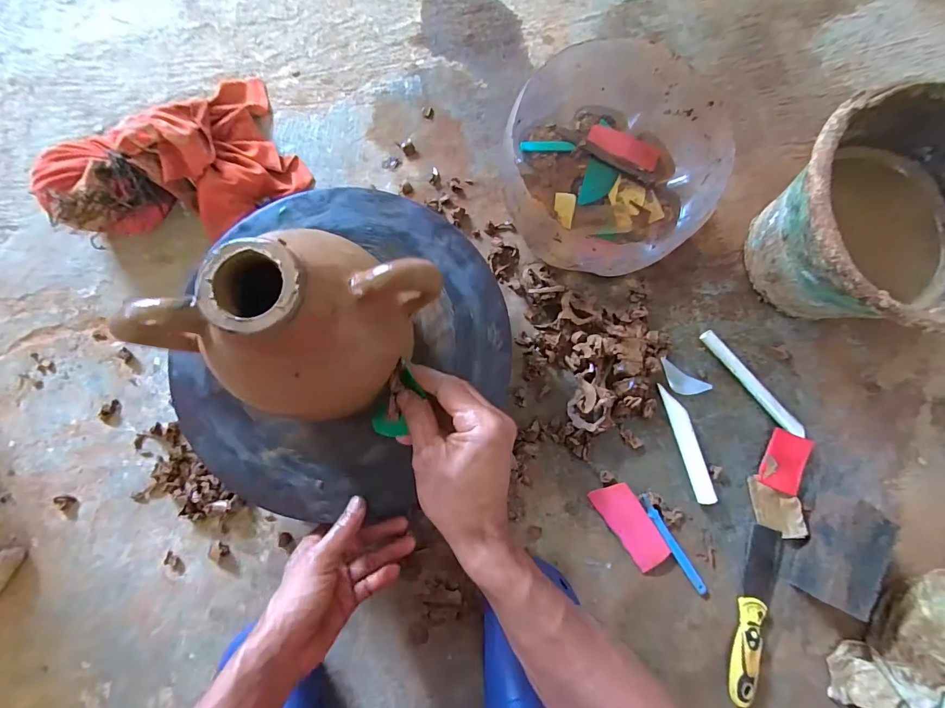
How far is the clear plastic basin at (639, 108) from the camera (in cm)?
50.2
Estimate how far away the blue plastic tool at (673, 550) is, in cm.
49.8
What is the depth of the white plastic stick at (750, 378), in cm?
52.9
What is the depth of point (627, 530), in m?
0.492
